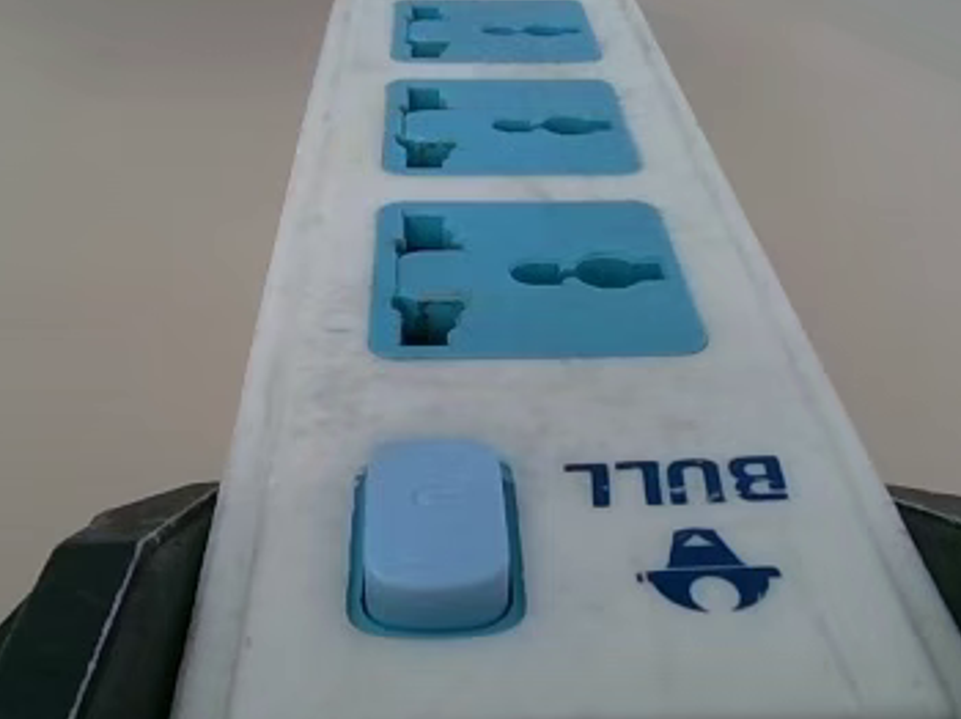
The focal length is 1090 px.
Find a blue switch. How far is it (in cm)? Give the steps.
Location: (432, 555)
Endpoints: (358, 536), (514, 536)
Apparent size = 514 - 358 = 156 px
Actual size ≈ 1.1 cm
Depth = focal length * actual size / apparent size = 1090 * 1.1 / 156 = 7.7 cm
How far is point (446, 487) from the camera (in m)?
0.078
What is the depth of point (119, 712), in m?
0.064
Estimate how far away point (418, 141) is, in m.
0.133
